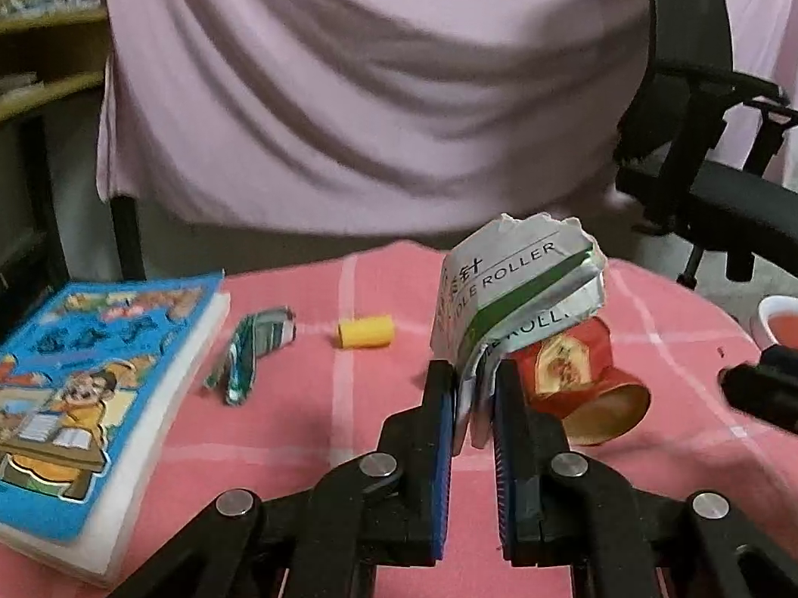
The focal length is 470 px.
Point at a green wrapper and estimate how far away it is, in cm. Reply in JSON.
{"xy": [249, 345], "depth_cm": 20.3}
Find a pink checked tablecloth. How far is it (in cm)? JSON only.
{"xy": [284, 443], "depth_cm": 17.5}
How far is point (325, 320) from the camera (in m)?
0.263
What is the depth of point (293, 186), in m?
0.928
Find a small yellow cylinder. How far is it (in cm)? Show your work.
Pixel: (364, 331)
Endpoints: (333, 336), (395, 330)
Span in pixels = sqrt((395 - 333)**2 + (336 - 330)**2) = 62 px
Physical span ~ 3.4 cm
Depth = focal length * physical span / span in pixels = 470 * 3.4 / 62 = 25.8 cm
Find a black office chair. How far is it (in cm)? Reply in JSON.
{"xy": [715, 140], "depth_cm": 63.3}
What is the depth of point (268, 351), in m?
0.225
